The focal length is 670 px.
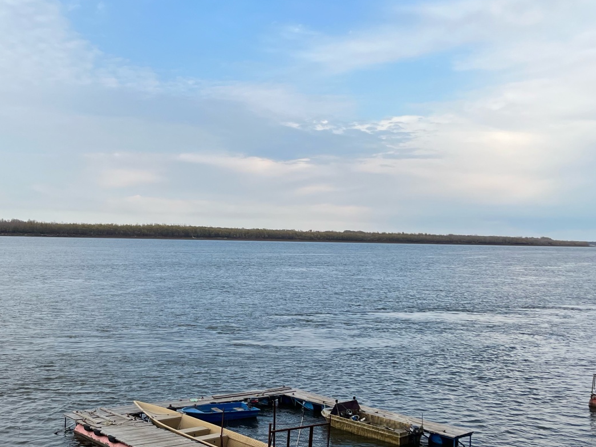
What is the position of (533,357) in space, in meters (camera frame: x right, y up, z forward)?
(17.71, -10.30, 52.82)

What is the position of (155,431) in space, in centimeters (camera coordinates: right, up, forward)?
(-592, -872, 2737)

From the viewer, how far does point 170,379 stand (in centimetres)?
3975

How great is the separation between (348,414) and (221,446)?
9.12 m

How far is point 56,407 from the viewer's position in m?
32.0

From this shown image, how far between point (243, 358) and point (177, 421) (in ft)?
61.0

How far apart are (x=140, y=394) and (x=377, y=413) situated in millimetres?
13110

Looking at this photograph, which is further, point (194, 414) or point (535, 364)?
point (535, 364)

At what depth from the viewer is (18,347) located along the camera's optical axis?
154 ft

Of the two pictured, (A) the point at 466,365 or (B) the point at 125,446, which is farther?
(A) the point at 466,365

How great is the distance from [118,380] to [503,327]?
145 feet

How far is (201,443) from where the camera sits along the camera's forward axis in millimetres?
26169

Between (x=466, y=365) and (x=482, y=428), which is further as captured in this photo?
(x=466, y=365)

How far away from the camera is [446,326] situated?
68.3 meters

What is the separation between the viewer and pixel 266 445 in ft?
85.0

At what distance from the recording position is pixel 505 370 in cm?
4715

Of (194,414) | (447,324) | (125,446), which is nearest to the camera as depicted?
(125,446)

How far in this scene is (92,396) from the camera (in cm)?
3460

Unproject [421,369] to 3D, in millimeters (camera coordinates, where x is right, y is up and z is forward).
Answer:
(8207, -9954, 46185)

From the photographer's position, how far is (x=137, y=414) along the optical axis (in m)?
30.6

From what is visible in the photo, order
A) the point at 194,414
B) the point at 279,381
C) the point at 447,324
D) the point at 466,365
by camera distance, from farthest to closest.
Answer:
1. the point at 447,324
2. the point at 466,365
3. the point at 279,381
4. the point at 194,414

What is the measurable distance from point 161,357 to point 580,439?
26.7 metres

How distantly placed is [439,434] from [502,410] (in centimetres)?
860
